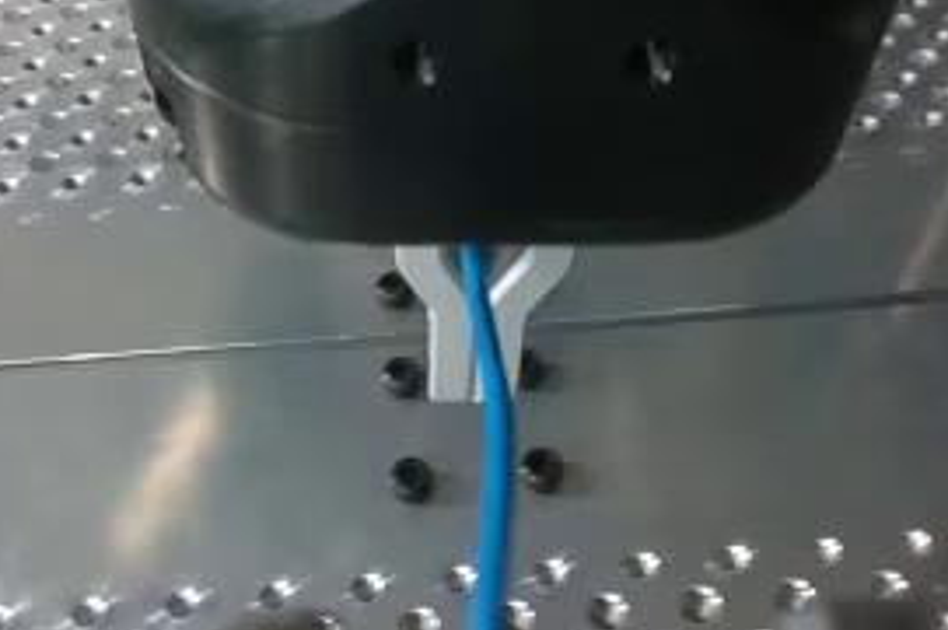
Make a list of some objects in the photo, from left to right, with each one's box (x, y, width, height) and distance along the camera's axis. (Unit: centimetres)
black bolt: [374, 270, 39, 42], 28.3 cm
black bolt: [381, 357, 42, 42], 26.6 cm
black bolt: [392, 455, 42, 49], 24.7 cm
black bolt: [518, 448, 49, 46], 24.7 cm
black bolt: [518, 350, 31, 42], 26.4 cm

